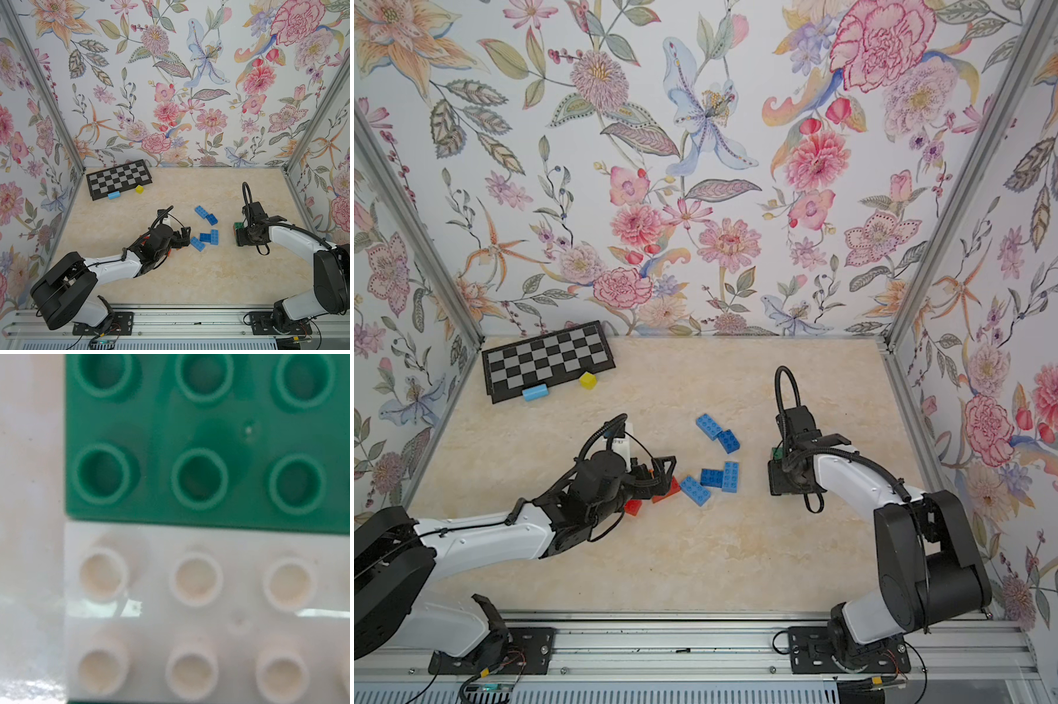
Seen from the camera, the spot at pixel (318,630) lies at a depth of 0.077 m.
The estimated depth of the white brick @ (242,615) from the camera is 0.078 m.
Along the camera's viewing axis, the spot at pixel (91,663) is 0.083 m out.
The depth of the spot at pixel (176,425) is 0.074 m.
